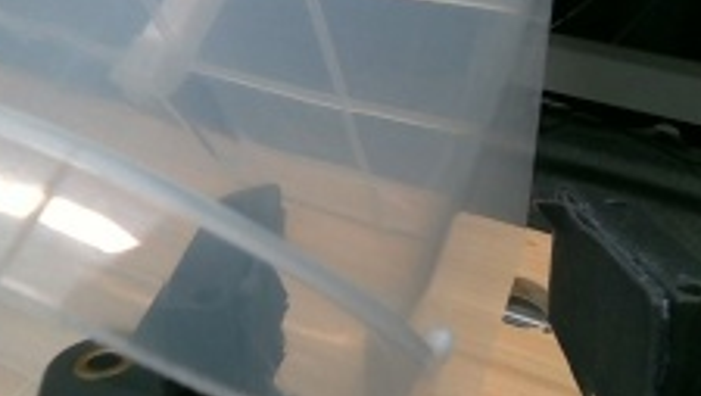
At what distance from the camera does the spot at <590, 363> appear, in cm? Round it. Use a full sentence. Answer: Seen from the camera, the spot at <590, 363> lies at a depth of 9 cm.
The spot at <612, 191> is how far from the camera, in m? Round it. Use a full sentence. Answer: The range from the camera to the spot at <612, 191> is 1.77 m.
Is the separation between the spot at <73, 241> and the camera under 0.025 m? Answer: nope
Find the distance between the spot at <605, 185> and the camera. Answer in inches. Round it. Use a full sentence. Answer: In this image, the depth of the spot at <605, 185> is roughly 71 in.
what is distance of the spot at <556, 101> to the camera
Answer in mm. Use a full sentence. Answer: Along the camera's viewing axis, the spot at <556, 101> is 2116 mm out.
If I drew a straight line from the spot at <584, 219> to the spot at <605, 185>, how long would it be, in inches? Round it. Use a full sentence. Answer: The distance from the spot at <584, 219> to the spot at <605, 185> is 72 in.
